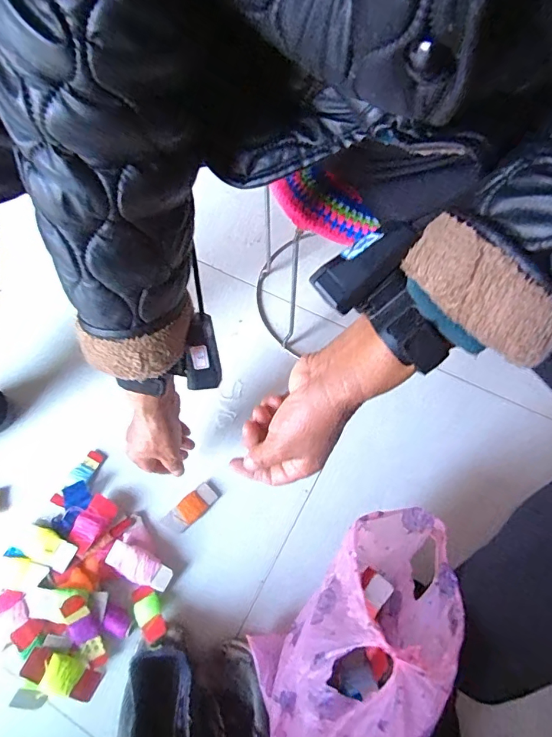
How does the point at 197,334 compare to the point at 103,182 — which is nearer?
the point at 103,182

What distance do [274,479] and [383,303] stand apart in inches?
6.61

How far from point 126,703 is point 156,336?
38.6 centimetres

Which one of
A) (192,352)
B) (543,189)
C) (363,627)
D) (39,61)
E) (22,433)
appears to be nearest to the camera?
(39,61)

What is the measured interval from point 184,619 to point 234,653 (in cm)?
7.0

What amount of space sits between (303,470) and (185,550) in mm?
289

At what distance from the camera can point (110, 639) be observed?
19.42 inches

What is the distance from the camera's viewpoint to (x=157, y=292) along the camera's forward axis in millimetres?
319

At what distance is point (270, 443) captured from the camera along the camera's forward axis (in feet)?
1.060

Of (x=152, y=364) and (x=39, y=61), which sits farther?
(x=152, y=364)

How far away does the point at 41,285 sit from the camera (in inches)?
27.98

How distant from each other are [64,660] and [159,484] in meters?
0.210

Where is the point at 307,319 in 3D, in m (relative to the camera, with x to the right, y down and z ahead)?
(0.051, -0.079, 0.706)

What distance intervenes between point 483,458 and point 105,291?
0.532m

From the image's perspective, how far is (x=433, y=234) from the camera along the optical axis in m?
0.260

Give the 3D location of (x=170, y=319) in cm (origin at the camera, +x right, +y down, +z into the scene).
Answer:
(-8.5, -3.9, 35.0)

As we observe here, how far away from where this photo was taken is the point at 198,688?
453mm

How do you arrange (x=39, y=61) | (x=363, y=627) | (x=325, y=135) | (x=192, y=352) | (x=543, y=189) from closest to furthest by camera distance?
(x=39, y=61) → (x=543, y=189) → (x=325, y=135) → (x=363, y=627) → (x=192, y=352)

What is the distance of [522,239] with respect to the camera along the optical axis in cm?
23.1

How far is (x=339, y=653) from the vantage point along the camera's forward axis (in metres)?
0.330

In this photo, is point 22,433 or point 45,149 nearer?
point 45,149

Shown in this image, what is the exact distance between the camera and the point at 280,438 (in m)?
0.313

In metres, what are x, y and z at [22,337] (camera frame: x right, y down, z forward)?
(-0.411, -0.051, 0.711)
